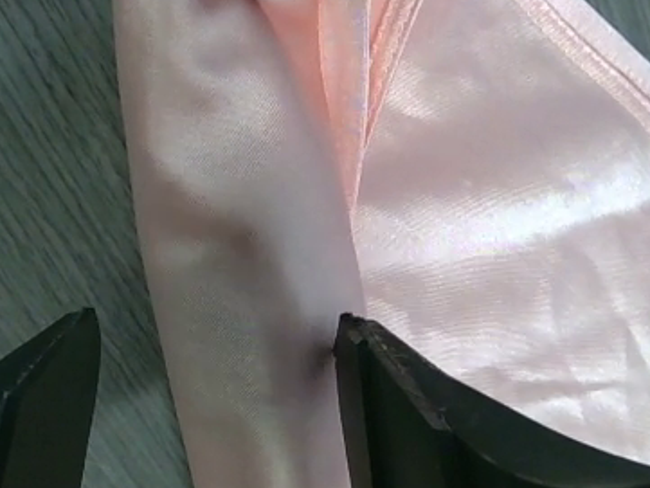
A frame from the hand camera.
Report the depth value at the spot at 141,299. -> Roughly 16.8 centimeters.
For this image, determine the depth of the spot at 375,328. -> Roughly 14.1 centimeters.
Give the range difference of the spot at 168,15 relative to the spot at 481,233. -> Roughly -7.0 centimeters.
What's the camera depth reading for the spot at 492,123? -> Roughly 20.2 centimeters.
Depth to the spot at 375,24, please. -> Roughly 18.1 centimeters.
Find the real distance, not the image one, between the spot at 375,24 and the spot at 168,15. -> Roughly 6.3 centimeters.
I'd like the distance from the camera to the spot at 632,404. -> Roughly 24.4 centimeters.
